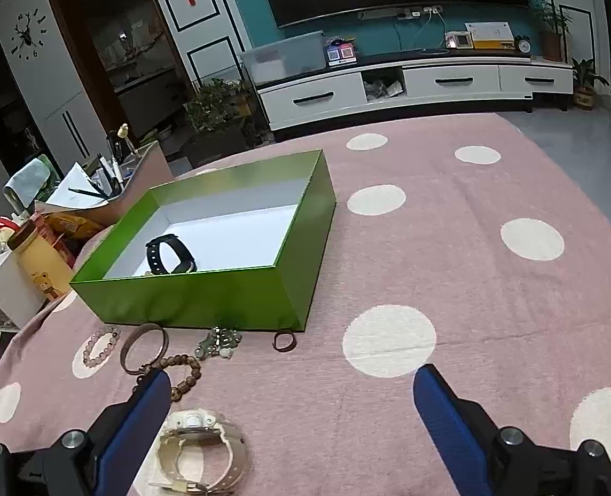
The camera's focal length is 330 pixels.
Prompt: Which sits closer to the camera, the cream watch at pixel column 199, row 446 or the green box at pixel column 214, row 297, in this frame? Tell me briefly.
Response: The cream watch, I think.

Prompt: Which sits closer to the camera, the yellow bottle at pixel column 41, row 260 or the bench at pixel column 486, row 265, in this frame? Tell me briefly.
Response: The bench, I think.

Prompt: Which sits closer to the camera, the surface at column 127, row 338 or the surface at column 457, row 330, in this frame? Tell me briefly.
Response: The surface at column 457, row 330, I think.

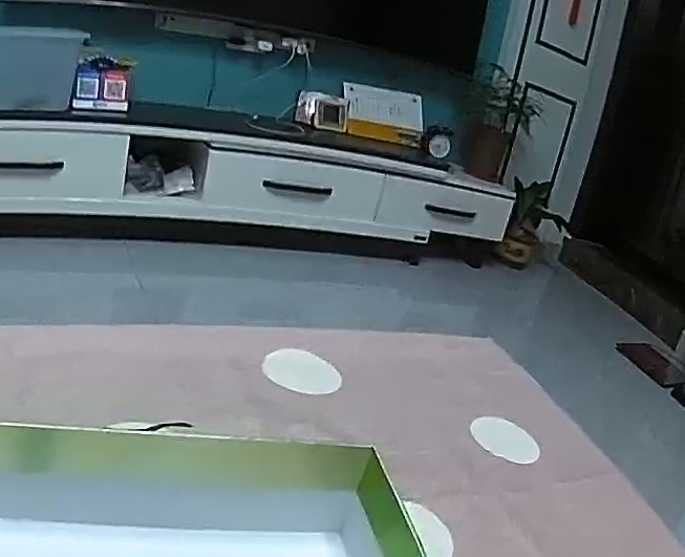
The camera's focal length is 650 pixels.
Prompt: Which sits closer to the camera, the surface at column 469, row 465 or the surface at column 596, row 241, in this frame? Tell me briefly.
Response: The surface at column 469, row 465, I think.

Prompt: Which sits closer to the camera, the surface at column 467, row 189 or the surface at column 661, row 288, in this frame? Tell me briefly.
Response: The surface at column 467, row 189, I think.

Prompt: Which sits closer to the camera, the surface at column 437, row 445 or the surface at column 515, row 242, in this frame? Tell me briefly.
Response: The surface at column 437, row 445, I think.

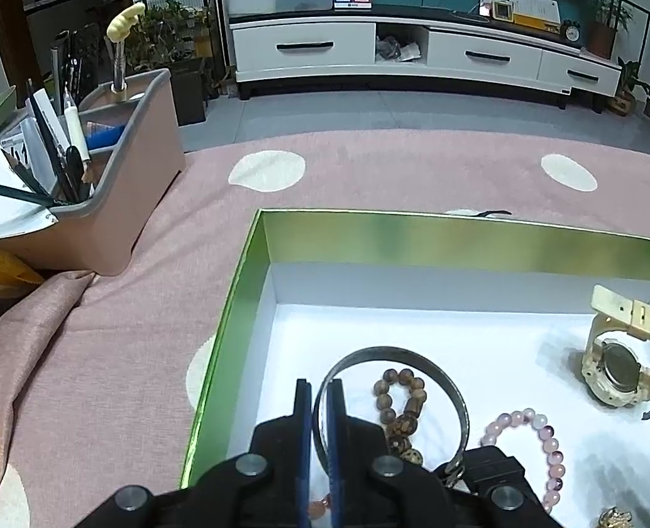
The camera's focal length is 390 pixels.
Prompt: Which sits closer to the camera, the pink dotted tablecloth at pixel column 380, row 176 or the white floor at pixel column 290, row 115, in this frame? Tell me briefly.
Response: The pink dotted tablecloth, I think.

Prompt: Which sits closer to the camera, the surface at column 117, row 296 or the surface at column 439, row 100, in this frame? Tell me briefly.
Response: The surface at column 117, row 296, I think.

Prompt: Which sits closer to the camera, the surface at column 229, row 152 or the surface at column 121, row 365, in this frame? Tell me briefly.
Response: The surface at column 121, row 365, I think.

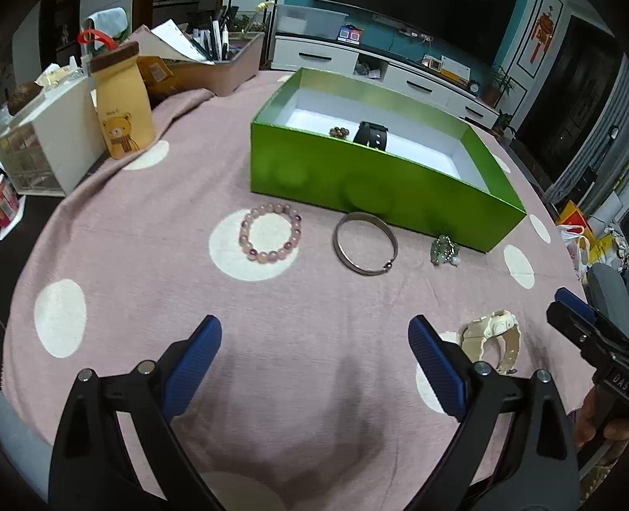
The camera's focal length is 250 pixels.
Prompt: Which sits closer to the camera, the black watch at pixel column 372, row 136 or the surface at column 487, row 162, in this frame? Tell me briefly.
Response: The black watch at pixel column 372, row 136, I think.

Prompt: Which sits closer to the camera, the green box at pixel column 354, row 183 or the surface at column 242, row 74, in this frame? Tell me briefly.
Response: The green box at pixel column 354, row 183, I think.

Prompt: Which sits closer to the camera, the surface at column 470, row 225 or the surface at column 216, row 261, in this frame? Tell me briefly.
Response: The surface at column 216, row 261, I think.

